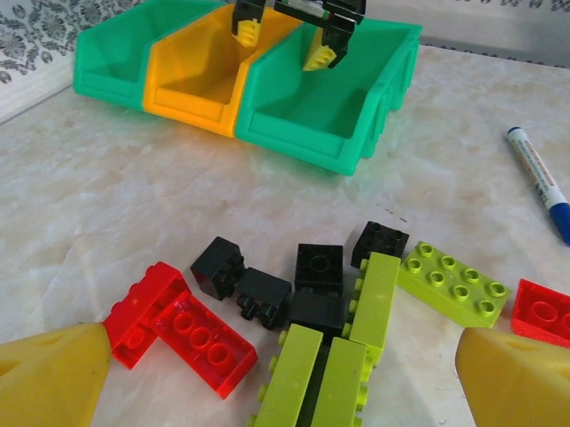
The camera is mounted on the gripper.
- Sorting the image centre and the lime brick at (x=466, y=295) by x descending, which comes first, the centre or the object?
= the object
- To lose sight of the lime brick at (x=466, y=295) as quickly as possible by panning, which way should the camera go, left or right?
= left
